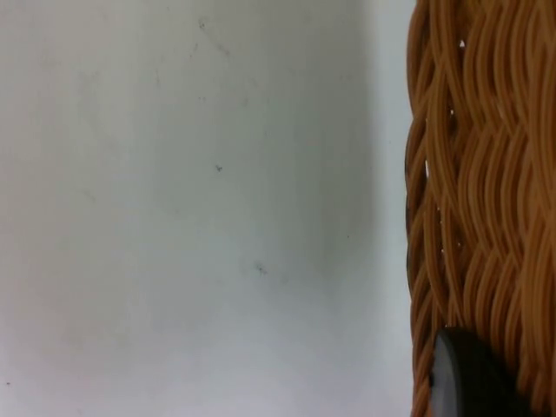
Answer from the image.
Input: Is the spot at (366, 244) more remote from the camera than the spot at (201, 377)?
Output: Yep
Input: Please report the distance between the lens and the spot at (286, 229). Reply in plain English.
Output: The depth of the spot at (286, 229) is 30.1 centimeters.
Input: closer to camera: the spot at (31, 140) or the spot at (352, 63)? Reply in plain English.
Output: Between the spot at (31, 140) and the spot at (352, 63), the one that comes first in depth is the spot at (31, 140).
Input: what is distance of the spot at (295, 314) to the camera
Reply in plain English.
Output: The camera depth at the spot at (295, 314) is 30.7 centimeters.
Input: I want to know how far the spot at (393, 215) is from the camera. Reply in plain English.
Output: From the lens, the spot at (393, 215) is about 34.5 centimeters away.
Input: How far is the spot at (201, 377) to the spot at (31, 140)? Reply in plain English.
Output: The vector from the spot at (201, 377) to the spot at (31, 140) has a length of 14.1 centimeters.
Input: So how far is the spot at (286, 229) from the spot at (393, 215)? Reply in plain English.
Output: From the spot at (286, 229) to the spot at (393, 215) it is 8.3 centimeters.
